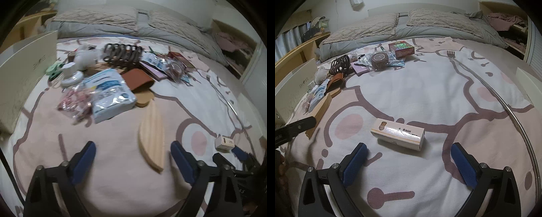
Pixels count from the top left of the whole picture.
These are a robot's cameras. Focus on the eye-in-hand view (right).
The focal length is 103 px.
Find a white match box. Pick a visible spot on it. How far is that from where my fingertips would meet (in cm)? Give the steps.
Where the fingertips would meet: at (410, 143), depth ≈ 12.9 cm
White match box: at (398, 133), depth ≈ 9.8 cm
Forward = object depth - fingertip depth = 9.8 - 12.9 = -3.1 cm
Right of the fingertips ≈ -1.1 cm
Down from the fingertips ≈ -1.9 cm
Distance = √(forward² + right² + down²) = √((-3.1)² + (-1.1)² + (-1.9)²) = 3.8 cm
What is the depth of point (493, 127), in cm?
9.6
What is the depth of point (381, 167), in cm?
8.9
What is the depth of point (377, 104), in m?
0.149
